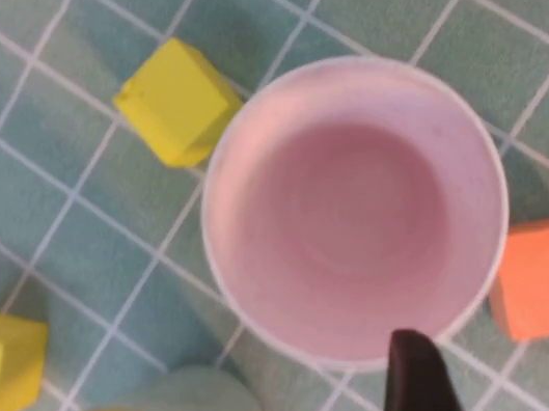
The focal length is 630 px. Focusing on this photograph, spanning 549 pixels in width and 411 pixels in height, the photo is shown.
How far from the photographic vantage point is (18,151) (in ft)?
1.015

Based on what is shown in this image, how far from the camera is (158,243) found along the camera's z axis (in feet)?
0.970

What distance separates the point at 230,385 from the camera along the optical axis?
0.906 ft

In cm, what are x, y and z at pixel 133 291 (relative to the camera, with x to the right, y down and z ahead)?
(-6.8, 4.1, 29.9)

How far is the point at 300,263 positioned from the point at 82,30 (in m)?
0.156

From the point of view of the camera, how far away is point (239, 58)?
11.32 inches

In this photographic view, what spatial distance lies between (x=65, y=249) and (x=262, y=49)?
13.5 centimetres

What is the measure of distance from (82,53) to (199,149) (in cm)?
8.2

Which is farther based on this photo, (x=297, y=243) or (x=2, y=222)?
(x=2, y=222)

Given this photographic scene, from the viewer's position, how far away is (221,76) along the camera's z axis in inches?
11.26

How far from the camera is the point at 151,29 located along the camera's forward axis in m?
0.295

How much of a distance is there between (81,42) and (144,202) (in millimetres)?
84

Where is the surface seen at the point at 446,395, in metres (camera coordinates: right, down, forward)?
(0.024, 0.027, 0.088)

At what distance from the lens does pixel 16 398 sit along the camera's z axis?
0.916ft

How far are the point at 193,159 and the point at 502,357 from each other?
160 mm

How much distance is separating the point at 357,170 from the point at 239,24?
8.8 centimetres

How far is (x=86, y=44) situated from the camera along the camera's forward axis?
30.0 cm

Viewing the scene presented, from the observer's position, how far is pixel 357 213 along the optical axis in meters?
0.267

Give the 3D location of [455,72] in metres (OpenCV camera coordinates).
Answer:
(0.079, -0.059, 0.278)
